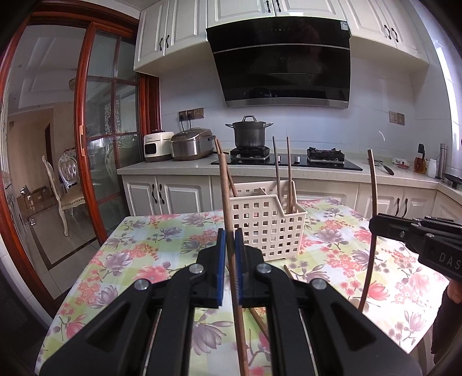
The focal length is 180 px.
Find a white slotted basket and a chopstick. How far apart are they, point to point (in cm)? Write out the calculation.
White slotted basket: at (270, 230), depth ≈ 31.0 cm
Chopstick: at (374, 187), depth ≈ 13.3 cm
Offset across the image ≈ 10.2 cm
Depth offset = 31.0 - 13.3 = 17.7 cm
Total distance = sqrt(offset across the image^2 + depth offset^2) = sqrt(10.2^2 + 17.7^2) = 20.4 cm
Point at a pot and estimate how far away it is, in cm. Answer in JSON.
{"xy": [249, 133], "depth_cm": 99.1}
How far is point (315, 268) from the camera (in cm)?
30.0
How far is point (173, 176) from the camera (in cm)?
99.4
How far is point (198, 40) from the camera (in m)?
0.870
